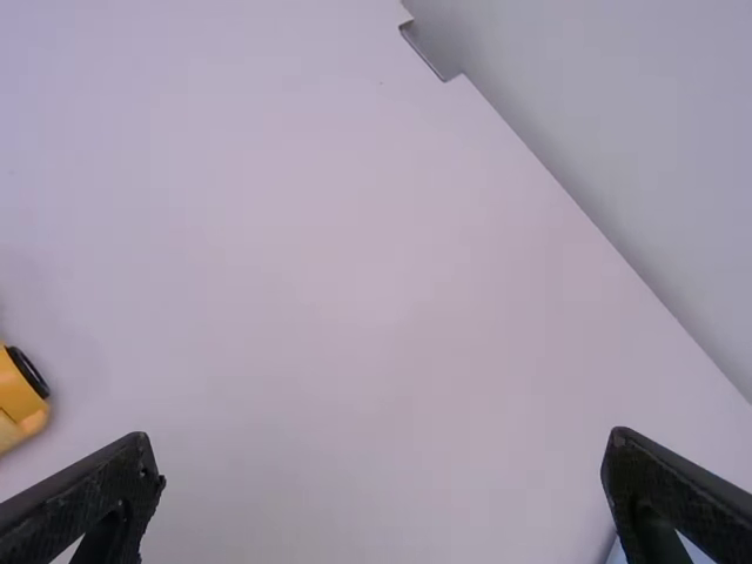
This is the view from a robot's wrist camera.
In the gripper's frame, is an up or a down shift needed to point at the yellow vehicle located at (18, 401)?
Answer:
You'd move down.
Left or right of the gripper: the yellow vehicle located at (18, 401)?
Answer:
Left, no doubt.
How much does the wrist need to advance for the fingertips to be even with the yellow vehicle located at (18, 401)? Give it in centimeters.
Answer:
Estimated 7.4cm.
